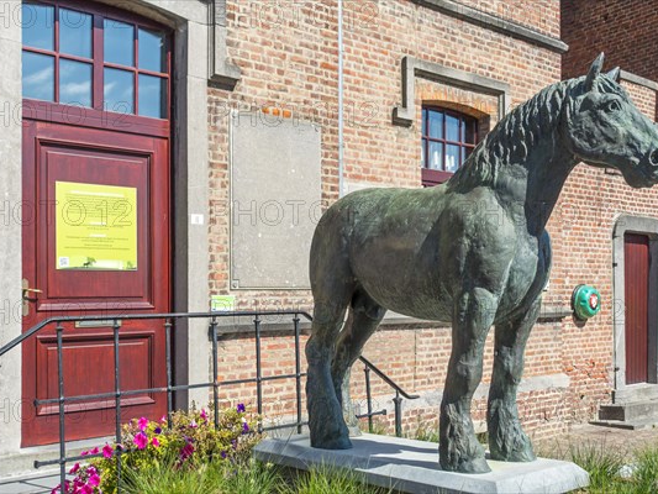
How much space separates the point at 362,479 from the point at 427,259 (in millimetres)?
1235

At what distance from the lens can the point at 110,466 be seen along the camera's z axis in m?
5.22

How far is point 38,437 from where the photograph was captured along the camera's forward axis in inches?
259

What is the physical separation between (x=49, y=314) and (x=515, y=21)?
7239mm

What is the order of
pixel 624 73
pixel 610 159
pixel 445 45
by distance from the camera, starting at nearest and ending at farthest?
pixel 610 159, pixel 445 45, pixel 624 73

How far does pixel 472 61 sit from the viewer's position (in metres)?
10.3

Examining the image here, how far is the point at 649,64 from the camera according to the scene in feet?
51.3

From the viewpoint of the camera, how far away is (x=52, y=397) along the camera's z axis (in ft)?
22.1

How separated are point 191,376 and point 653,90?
9715 mm

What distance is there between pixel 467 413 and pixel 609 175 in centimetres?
897

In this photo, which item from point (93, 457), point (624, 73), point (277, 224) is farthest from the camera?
point (624, 73)

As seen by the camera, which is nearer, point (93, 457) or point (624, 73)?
point (93, 457)

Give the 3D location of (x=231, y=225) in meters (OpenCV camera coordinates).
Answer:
(-0.93, -0.21, 7.74)

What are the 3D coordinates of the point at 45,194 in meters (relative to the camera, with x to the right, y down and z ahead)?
(-2.35, -0.43, 6.73)

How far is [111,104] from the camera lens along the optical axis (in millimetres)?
7200

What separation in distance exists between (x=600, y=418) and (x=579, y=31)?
27.7 feet

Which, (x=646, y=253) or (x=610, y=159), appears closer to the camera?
(x=610, y=159)

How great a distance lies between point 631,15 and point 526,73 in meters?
6.27

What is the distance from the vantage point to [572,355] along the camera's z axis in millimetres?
11594

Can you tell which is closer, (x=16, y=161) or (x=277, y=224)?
(x=16, y=161)

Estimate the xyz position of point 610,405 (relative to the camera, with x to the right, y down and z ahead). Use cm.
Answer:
(414, 233, 1196)

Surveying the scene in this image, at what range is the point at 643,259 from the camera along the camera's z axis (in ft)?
42.9

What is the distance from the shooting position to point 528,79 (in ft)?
36.3
